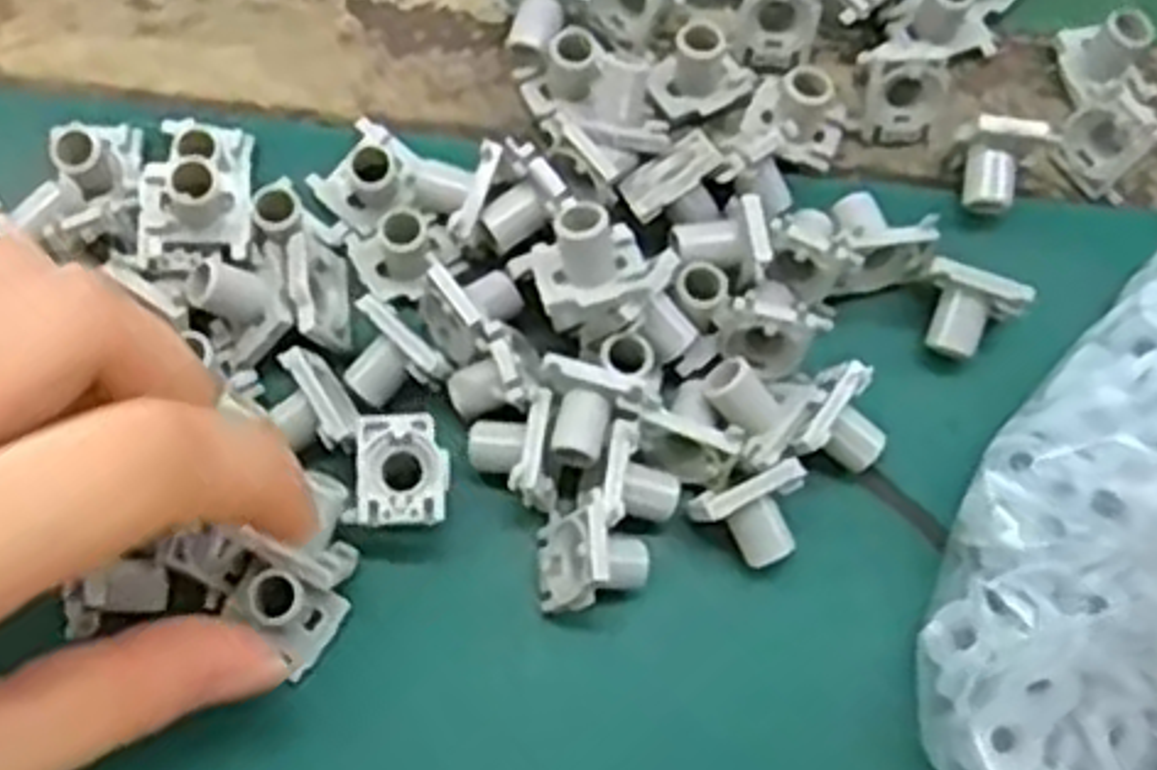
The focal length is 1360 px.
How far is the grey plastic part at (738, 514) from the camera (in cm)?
25.9
